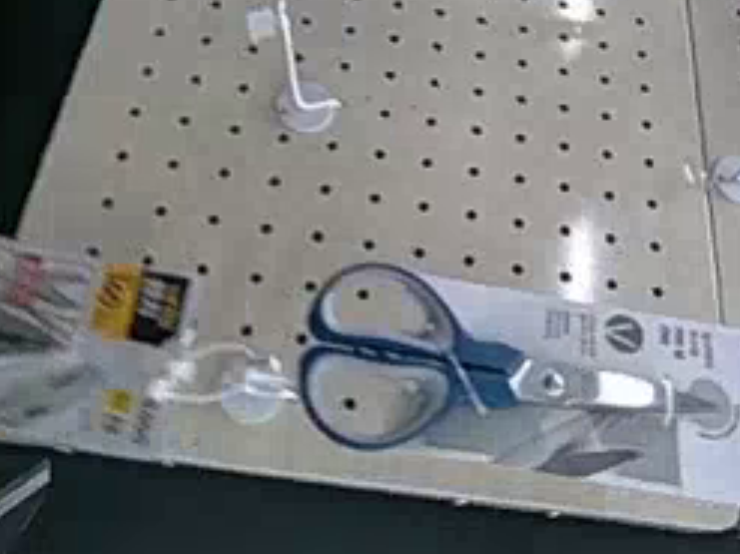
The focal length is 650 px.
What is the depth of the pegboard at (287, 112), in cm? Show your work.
Actual size ≈ 40.0 cm
Edges: (64, 112), (693, 112)
Size in the image = 693 − 64 = 629 px
Distance = focal length × actual size / size in the image = 650 × 40.0 / 629 = 41.3 cm
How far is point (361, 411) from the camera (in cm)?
33.1
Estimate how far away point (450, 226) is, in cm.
37.9
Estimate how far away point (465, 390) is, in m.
0.255
